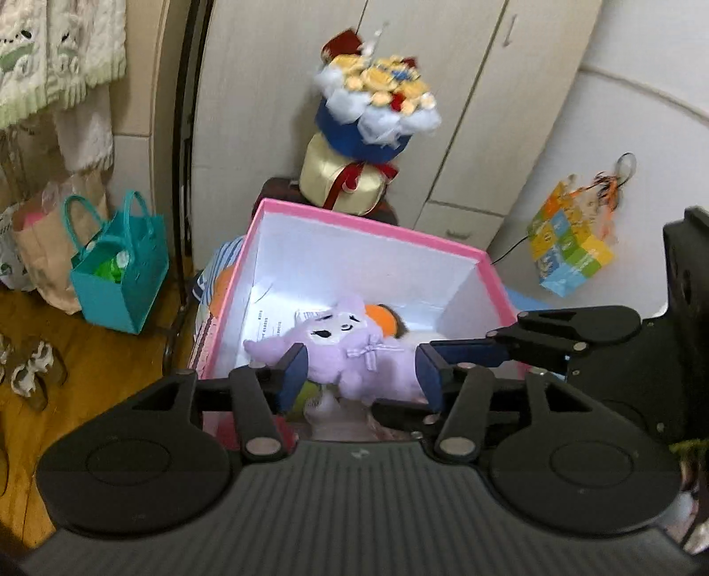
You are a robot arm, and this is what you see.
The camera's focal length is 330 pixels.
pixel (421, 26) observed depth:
0.629 m.
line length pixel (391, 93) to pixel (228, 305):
0.503 m.
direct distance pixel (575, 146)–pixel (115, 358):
1.542 m.
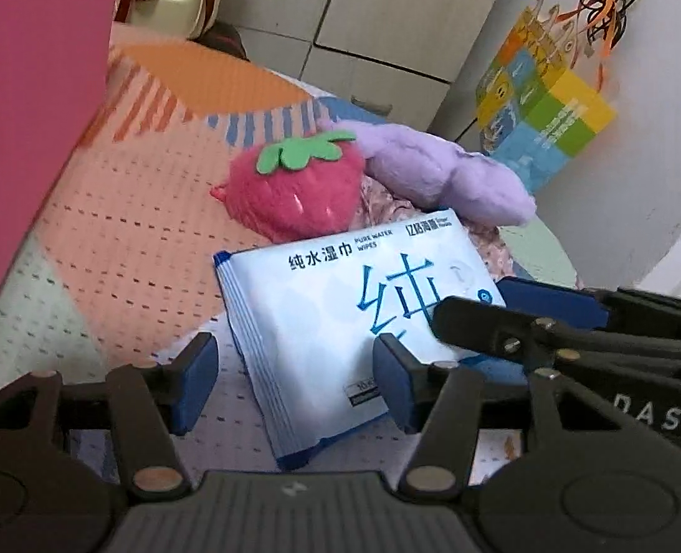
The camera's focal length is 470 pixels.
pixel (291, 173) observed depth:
0.191 m.
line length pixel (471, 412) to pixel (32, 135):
0.162 m.
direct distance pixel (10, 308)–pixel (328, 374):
0.117 m.
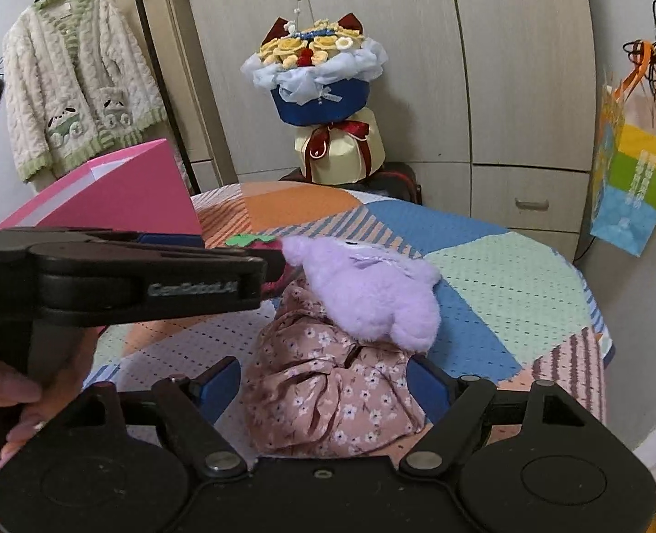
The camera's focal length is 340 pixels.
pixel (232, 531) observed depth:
0.037 m.
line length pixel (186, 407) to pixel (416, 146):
0.856 m.
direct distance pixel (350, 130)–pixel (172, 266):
0.621 m.
